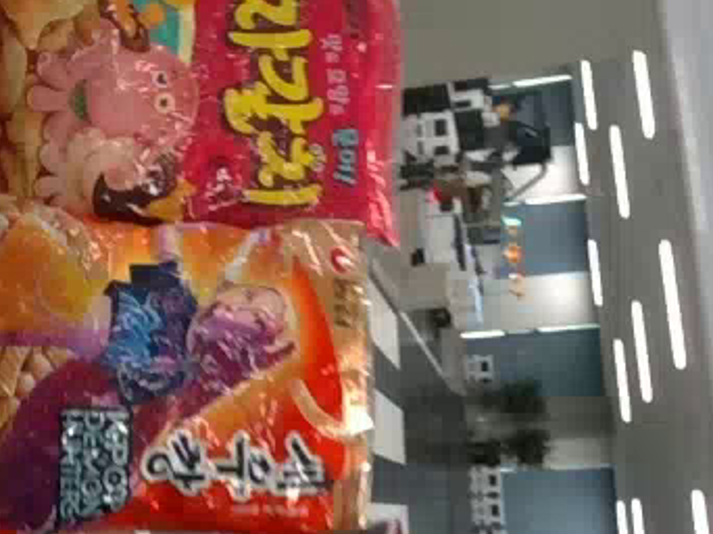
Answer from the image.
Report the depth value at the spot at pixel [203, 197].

About 41.3 cm from the camera.

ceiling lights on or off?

on

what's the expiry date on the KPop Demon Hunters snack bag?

Can't tell, no readable expiry date shows in the photo.

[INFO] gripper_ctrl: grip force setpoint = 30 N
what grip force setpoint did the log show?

30 N

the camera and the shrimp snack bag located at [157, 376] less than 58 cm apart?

yes

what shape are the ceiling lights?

long thin strips

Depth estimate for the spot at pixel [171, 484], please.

Its depth is about 35.0 cm.

